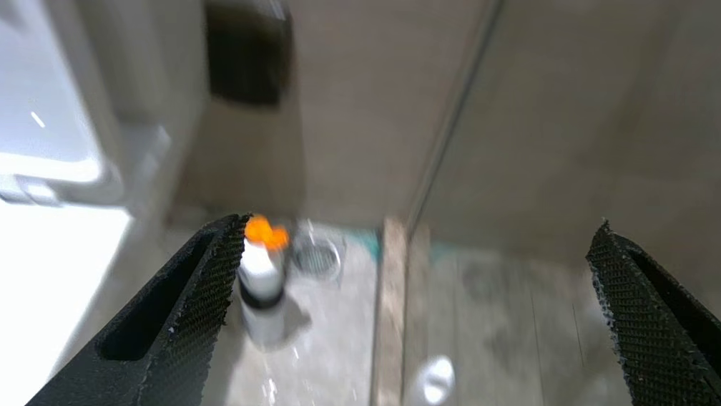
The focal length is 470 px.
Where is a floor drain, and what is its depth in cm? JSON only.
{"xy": [315, 258], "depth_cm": 87.8}
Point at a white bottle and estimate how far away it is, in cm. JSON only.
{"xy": [261, 271], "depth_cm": 57.1}
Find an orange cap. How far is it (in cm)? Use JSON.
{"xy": [261, 231], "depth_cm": 57.6}
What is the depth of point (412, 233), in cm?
80.0
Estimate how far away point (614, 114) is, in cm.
59.5
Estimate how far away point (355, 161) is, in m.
0.703
